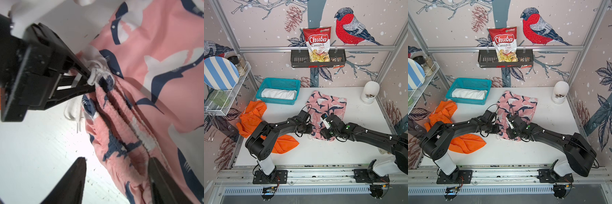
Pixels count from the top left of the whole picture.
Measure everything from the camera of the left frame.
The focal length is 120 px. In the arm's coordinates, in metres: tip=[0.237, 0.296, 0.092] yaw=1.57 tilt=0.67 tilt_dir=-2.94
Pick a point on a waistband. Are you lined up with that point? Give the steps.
Waistband: pixel (120, 121)
Spot straight below the gripper: (123, 148)
Error right in the picture ≈ -0.004 m
Error up in the picture ≈ 0.028 m
Picture right, in the arm's axes = (cos(yaw), sin(yaw)) = (cos(1.57), sin(1.57)) = (0.001, 1.000)
Picture up, in the arm's axes = (-sin(yaw), cos(yaw)) = (-1.000, 0.001)
Move = error right × picture right + error up × picture up = -0.004 × (0.001, 1.000) + 0.028 × (-1.000, 0.001) = (-0.028, -0.004) m
New position = tip + move = (0.237, 0.296) + (-0.028, -0.004) = (0.209, 0.292) m
Distance to move = √((-0.028)² + (-0.004)²) = 0.028 m
Lined up (within 0.02 m)? 0.028 ≥ 0.02, so no
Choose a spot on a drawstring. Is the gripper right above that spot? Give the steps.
Drawstring: pixel (73, 108)
Spot straight below the gripper: (123, 148)
Error right in the picture ≈ -0.084 m
Error up in the picture ≈ 0.046 m
Picture right, in the arm's axes = (cos(yaw), sin(yaw)) = (cos(1.57), sin(1.57)) = (0.001, 1.000)
Picture up, in the arm's axes = (-sin(yaw), cos(yaw)) = (-1.000, 0.001)
Move = error right × picture right + error up × picture up = -0.084 × (0.001, 1.000) + 0.046 × (-1.000, 0.001) = (-0.046, -0.084) m
New position = tip + move = (0.237, 0.296) + (-0.046, -0.084) = (0.191, 0.212) m
Distance to move = √((-0.046)² + (-0.084)²) = 0.096 m
Lined up (within 0.02 m)? 0.096 ≥ 0.02, so no
